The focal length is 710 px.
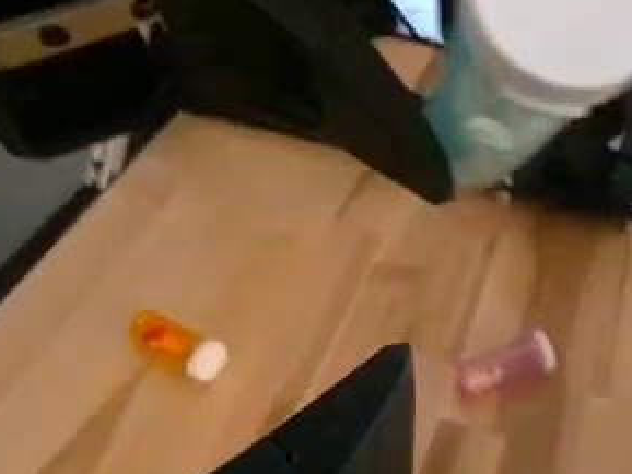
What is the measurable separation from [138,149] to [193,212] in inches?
3.77

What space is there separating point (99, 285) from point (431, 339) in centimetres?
23.9

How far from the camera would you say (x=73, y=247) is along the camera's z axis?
57.3cm

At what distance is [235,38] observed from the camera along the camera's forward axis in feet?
0.479

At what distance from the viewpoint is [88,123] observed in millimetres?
173

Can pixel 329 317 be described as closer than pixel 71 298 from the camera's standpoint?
Yes

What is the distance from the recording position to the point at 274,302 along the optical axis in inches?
20.34

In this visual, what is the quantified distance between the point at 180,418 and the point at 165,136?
0.916 feet

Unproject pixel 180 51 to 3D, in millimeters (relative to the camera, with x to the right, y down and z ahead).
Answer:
(-26, -38, 154)

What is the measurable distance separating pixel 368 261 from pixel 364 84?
405mm

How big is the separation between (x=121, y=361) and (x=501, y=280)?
264 millimetres

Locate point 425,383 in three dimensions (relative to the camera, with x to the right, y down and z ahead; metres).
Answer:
(0.072, 0.095, 0.457)

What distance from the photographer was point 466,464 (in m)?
0.415

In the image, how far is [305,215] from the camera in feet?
1.882

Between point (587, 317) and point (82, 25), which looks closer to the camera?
point (82, 25)

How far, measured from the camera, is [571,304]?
0.486m

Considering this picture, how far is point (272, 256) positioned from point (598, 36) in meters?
0.473

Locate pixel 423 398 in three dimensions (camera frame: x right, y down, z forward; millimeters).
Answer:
(69, 104, 450)

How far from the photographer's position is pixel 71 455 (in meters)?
0.455

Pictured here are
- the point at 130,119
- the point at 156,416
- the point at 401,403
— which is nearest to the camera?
the point at 401,403

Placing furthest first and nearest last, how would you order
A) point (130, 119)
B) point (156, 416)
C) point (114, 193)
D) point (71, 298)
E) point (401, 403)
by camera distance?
point (114, 193), point (71, 298), point (156, 416), point (130, 119), point (401, 403)

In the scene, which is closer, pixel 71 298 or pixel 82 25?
pixel 82 25

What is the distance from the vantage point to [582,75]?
8.0 centimetres
